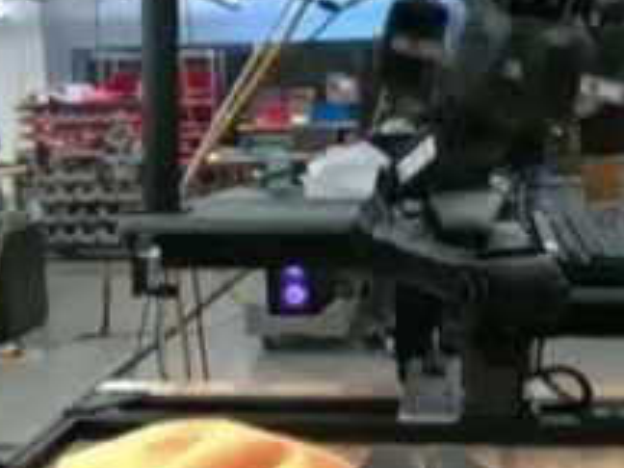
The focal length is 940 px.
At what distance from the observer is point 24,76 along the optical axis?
17.066ft

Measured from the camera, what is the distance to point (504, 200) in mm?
835

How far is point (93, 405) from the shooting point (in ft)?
2.803

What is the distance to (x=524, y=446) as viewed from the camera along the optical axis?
0.791 m

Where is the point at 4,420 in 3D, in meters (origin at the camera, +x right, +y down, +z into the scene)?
(-1.080, 0.658, 3.257)

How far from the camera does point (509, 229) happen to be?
0.812 metres

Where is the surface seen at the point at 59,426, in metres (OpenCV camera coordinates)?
(-0.223, 0.170, 0.818)

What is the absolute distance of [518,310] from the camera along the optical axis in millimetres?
776

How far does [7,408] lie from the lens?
3.358m

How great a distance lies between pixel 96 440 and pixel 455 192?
0.396 m

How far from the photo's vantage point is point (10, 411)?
3.323 m

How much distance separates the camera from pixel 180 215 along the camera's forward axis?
1251 millimetres

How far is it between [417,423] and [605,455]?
0.162m

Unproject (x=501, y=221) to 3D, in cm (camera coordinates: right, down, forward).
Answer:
(16.8, -1.0, 83.1)

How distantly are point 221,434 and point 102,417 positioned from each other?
0.285 meters
